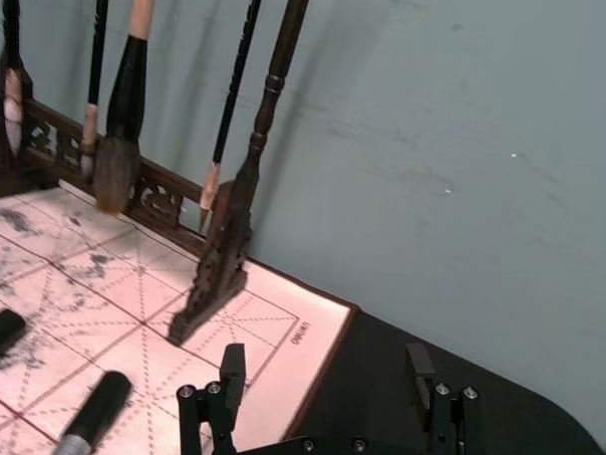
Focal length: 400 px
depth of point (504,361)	41 centimetres.
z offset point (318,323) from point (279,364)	6 centimetres.
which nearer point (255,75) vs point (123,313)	Point (123,313).
